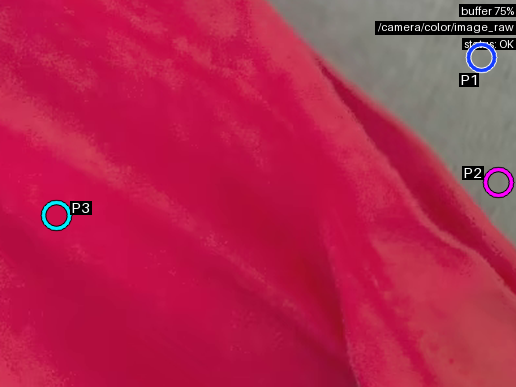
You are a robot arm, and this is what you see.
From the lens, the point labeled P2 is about 11.8 centimeters away.
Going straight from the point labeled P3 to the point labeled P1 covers 8.6 centimeters.
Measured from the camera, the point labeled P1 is 12.6 centimeters away.
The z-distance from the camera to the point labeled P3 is 12.7 centimeters.
